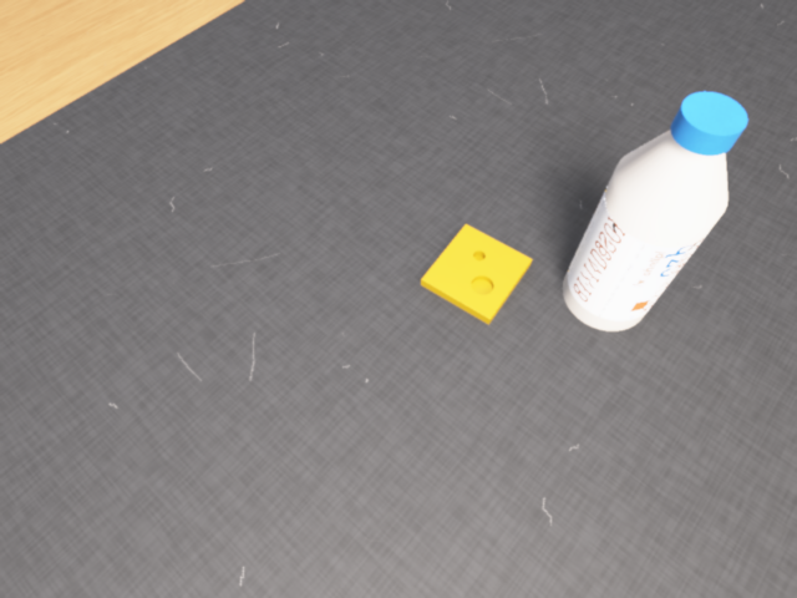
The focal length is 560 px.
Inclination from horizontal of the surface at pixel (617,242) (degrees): 90
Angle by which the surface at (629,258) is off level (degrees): 90
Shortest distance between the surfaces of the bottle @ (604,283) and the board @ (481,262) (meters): 0.03
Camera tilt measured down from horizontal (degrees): 59
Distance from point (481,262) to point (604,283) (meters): 0.09
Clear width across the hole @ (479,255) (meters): 0.01
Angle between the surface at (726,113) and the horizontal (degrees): 0
